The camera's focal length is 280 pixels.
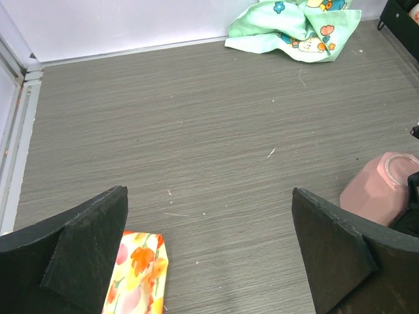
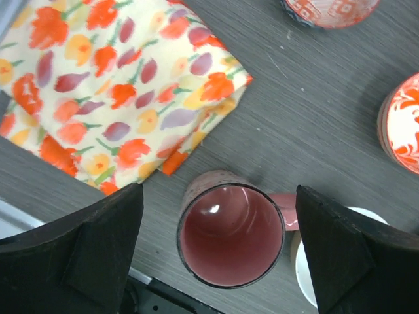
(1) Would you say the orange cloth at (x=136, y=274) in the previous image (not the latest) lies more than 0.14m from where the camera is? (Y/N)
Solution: Y
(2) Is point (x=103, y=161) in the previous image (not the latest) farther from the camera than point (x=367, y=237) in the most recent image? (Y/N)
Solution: Y
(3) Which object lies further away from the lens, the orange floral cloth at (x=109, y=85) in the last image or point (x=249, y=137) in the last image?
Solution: point (x=249, y=137) in the last image
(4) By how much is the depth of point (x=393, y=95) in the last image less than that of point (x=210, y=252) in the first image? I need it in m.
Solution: 0.117m
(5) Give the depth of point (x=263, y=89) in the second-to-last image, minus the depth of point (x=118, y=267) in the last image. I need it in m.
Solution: 0.453m
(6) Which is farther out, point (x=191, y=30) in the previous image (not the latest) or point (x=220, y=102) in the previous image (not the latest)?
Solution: point (x=191, y=30) in the previous image (not the latest)
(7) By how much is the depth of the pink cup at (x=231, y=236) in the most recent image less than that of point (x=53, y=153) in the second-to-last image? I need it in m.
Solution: 0.186m
